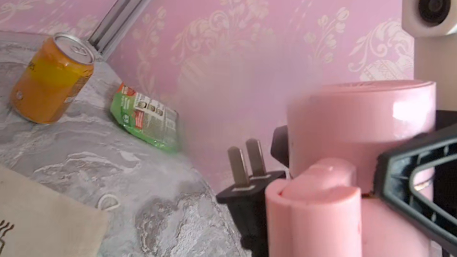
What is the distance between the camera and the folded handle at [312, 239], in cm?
The camera sees the folded handle at [312, 239] at a depth of 9.8 cm.
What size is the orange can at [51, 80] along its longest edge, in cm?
Lengthwise, the orange can at [51, 80] comes in at around 12.5 cm.
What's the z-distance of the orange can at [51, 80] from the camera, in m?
From the lens, the orange can at [51, 80] is about 0.418 m away.
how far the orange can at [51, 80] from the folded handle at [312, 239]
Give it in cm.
Taking depth into account, the orange can at [51, 80] and the folded handle at [312, 239] are 44.8 cm apart.
